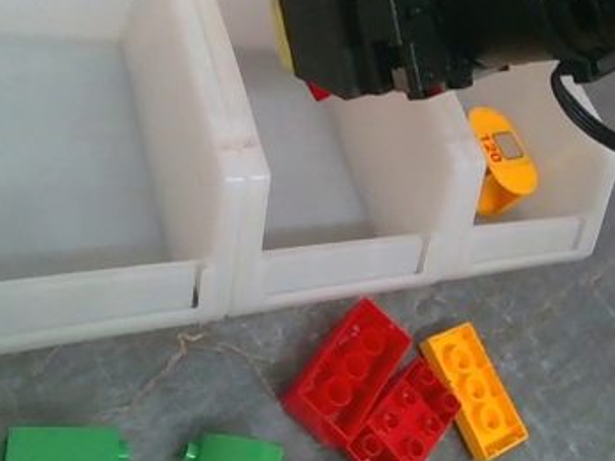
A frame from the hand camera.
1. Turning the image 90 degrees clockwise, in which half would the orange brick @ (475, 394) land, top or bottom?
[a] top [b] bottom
b
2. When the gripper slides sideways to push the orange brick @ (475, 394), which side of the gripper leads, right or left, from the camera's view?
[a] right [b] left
a
